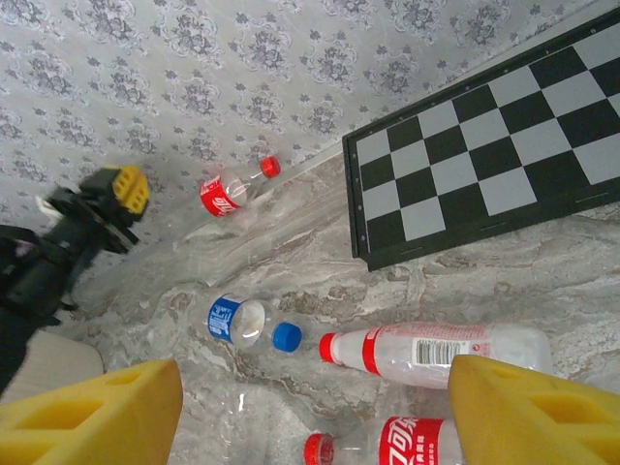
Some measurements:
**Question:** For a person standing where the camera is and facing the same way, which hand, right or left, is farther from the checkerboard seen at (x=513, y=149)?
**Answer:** Left.

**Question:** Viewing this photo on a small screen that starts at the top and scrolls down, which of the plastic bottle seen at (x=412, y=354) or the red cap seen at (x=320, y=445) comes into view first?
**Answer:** The plastic bottle.

